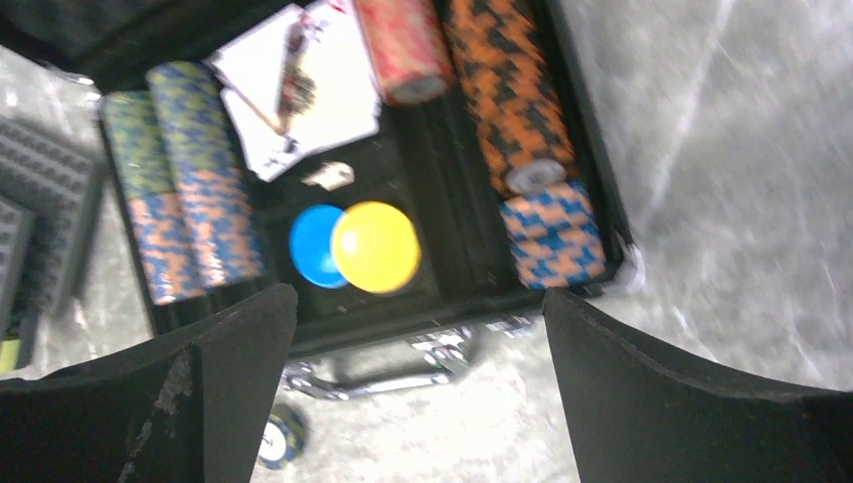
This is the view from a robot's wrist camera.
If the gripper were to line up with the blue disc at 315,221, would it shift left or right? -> left
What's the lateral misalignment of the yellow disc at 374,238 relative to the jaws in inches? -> left: 1.1 inches
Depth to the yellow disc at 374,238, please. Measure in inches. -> 9.6 inches
